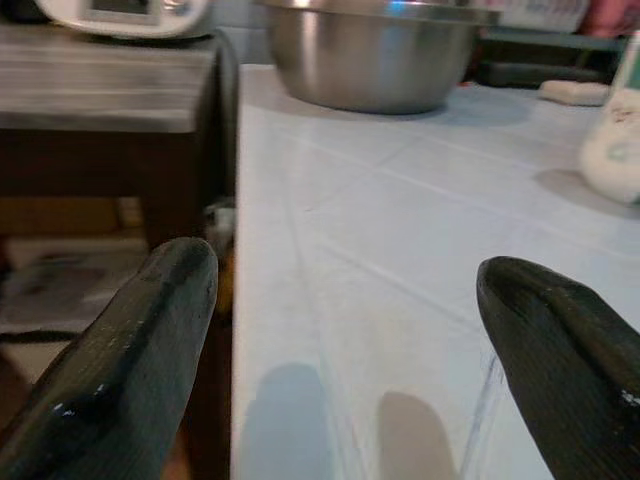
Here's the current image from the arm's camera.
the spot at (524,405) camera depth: 8 centimetres
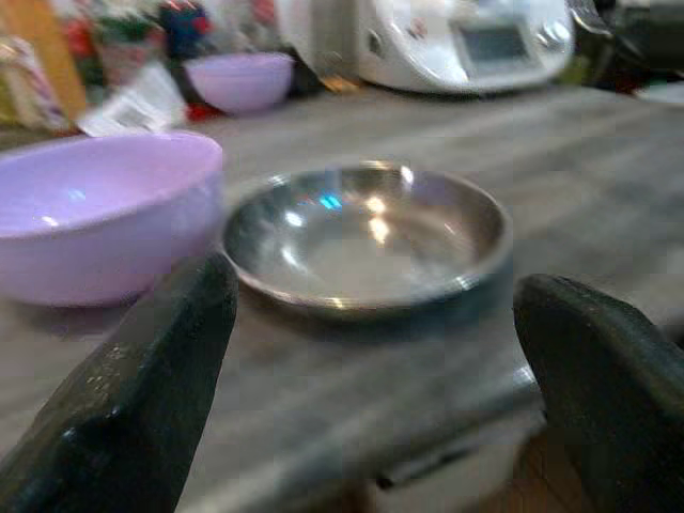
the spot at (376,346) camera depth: 19 centimetres
